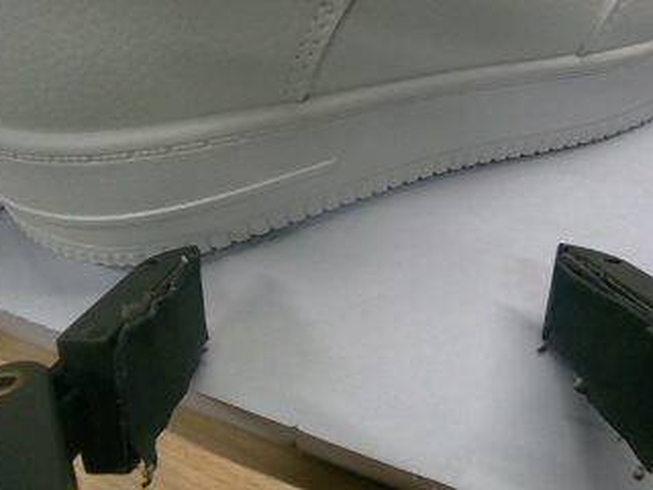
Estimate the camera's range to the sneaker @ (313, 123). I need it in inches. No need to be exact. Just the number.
4
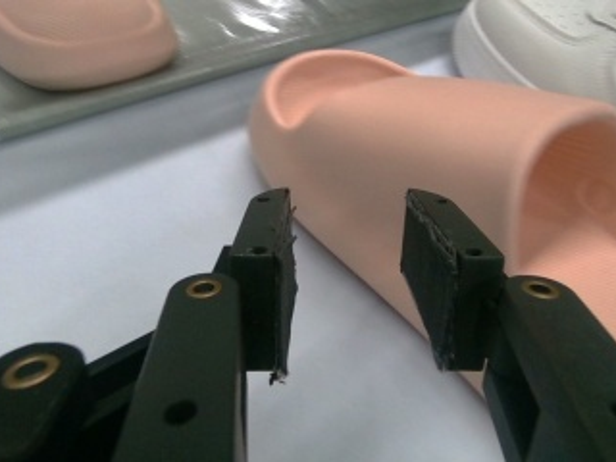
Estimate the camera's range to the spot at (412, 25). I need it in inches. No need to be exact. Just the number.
13
